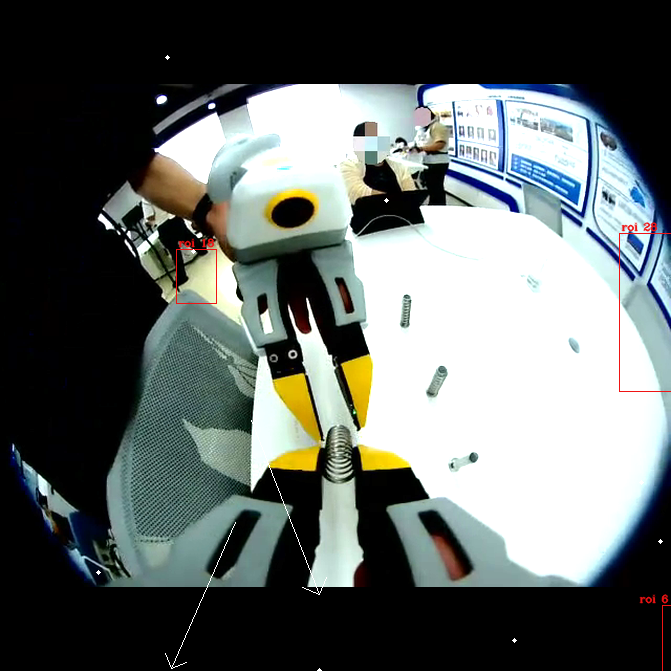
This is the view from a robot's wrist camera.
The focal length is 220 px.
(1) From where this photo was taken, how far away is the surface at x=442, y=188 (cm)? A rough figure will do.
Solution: 189 centimeters
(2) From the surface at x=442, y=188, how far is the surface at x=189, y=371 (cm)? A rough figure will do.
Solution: 285 centimeters
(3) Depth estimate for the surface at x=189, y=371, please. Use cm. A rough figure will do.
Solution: 26 centimeters
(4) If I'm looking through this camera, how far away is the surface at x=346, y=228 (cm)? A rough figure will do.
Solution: 13 centimeters
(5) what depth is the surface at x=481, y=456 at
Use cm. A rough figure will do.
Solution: 20 centimeters
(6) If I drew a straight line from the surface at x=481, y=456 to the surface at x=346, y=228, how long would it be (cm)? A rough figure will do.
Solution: 28 centimeters
